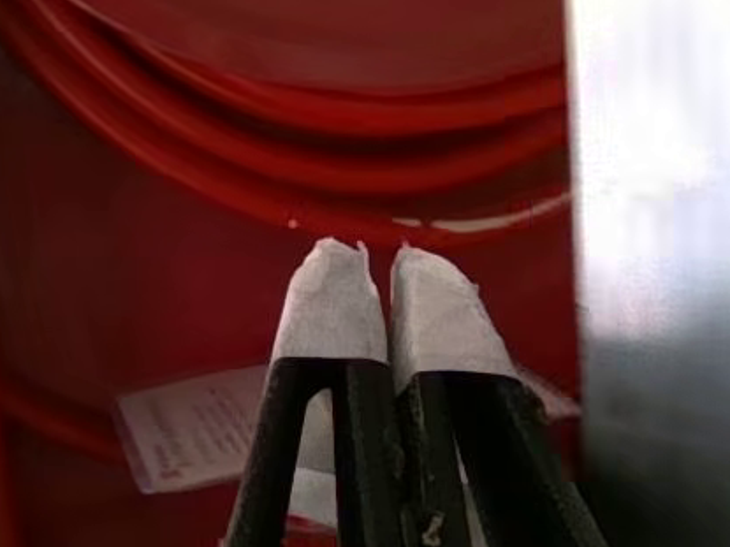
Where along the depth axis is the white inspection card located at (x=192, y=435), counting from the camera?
Maybe 510 mm.
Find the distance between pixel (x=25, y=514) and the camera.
It's about 583 mm away.
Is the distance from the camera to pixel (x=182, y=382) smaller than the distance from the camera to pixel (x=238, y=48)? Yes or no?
No
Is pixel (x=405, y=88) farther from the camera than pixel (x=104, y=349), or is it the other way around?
Looks like pixel (x=104, y=349).
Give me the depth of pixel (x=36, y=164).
Looks like 568 mm.
